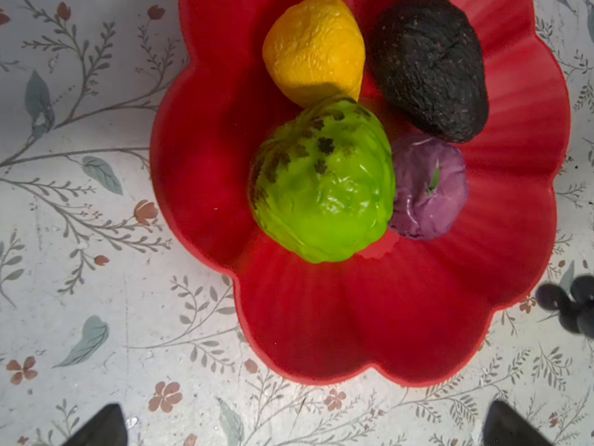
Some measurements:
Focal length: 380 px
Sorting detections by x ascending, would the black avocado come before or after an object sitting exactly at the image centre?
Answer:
after
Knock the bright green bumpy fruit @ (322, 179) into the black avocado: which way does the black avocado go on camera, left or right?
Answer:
right
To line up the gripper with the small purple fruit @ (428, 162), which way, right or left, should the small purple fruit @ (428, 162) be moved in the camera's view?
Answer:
left
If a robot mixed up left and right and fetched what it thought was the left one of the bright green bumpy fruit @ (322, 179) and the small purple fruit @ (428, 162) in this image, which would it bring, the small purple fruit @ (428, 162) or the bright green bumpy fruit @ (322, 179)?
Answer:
the small purple fruit
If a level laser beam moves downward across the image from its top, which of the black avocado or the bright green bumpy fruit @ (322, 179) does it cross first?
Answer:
the black avocado
